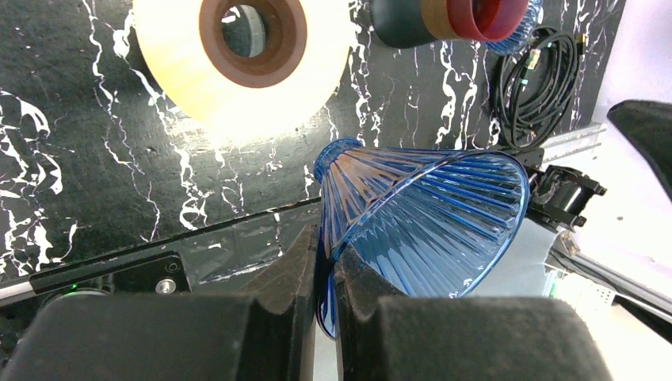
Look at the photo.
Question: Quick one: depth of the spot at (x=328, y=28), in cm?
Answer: That's 20.6 cm.

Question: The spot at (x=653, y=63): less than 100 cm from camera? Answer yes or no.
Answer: yes

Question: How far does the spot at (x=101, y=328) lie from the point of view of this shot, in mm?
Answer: I'd say 31 mm.

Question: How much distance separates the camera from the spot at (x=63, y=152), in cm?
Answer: 28.6 cm from the camera.

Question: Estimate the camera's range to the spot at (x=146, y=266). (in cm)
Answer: 35.6 cm from the camera.

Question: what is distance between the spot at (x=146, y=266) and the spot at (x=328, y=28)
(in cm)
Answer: roughly 29.9 cm

